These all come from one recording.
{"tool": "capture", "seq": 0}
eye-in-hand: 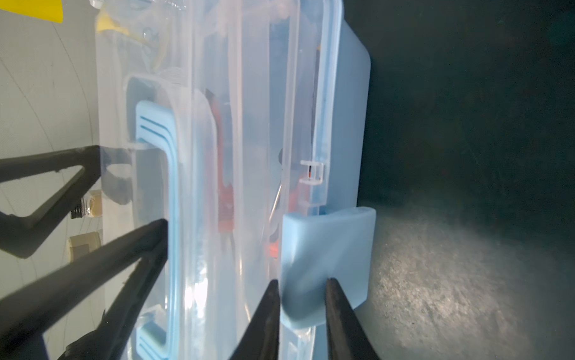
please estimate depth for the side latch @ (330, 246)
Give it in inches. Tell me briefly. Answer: Close to 4 inches.
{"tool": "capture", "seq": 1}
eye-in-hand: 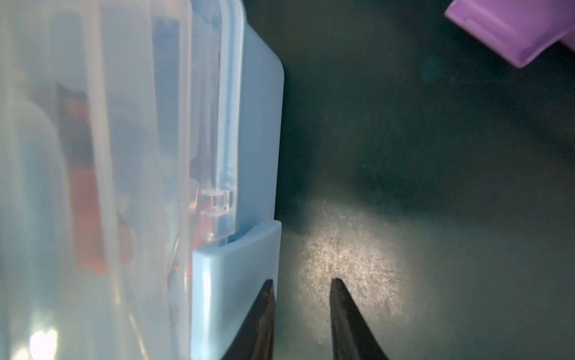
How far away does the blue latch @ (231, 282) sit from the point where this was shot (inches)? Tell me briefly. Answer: Roughly 3 inches.
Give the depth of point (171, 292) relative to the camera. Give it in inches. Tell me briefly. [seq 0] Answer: It's 5 inches away.
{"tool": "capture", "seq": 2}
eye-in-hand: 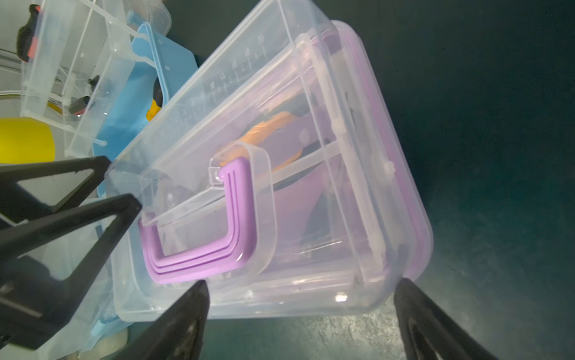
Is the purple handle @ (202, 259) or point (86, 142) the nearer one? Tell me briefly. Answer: That would be the purple handle @ (202, 259).
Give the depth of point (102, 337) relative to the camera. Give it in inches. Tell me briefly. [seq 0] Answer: It's roughly 4 inches from the lens.
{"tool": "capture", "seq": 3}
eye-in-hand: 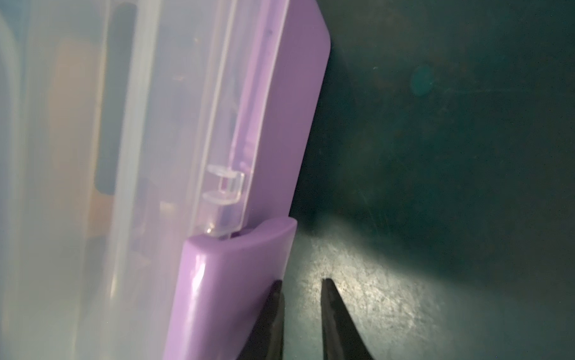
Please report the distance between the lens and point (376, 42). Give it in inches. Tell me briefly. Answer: About 5 inches.
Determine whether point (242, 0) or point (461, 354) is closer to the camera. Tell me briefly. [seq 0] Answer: It looks like point (242, 0) is nearer.
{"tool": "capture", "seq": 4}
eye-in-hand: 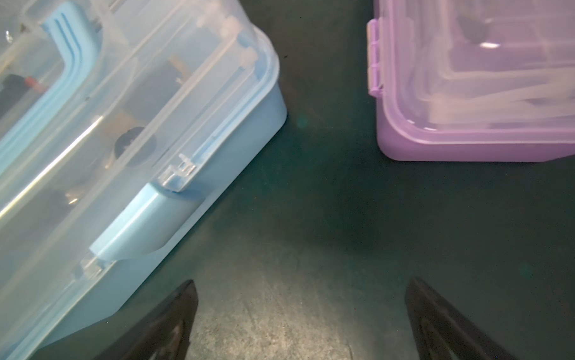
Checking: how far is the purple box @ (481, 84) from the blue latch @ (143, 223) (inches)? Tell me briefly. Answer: approx 8 inches
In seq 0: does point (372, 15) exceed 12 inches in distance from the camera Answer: No
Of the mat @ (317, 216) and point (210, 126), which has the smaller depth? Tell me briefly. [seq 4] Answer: That would be point (210, 126).
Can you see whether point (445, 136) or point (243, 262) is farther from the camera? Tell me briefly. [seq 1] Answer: Point (445, 136).
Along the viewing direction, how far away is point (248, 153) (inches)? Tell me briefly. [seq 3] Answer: Looks like 3 inches.
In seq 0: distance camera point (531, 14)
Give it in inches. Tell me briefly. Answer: It's 4 inches away.
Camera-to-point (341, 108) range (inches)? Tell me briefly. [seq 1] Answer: The camera is 6 inches from point (341, 108).
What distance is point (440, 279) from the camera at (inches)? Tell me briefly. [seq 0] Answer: Maybe 5 inches.
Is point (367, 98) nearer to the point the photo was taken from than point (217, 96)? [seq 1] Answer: No
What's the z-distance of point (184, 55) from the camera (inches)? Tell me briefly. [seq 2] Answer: 13 inches or so.
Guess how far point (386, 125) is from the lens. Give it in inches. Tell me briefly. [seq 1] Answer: I'd estimate 5 inches.
